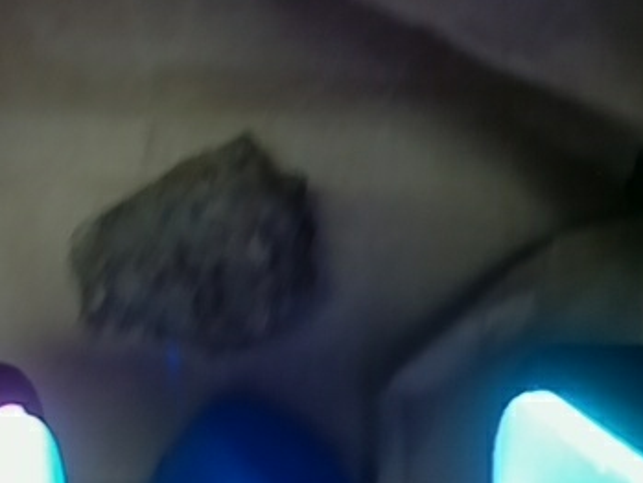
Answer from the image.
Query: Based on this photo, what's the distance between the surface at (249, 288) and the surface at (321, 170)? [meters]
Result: 0.025 m
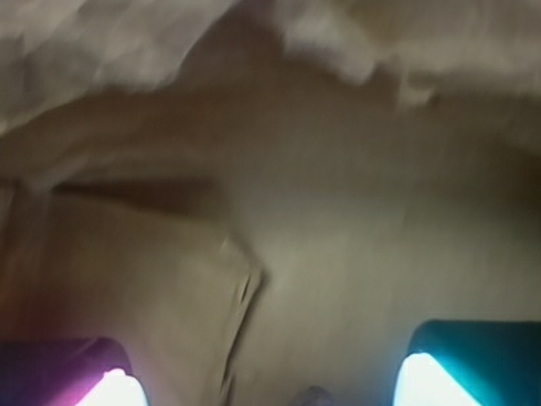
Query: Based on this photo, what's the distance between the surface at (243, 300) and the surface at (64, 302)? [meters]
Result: 0.071 m
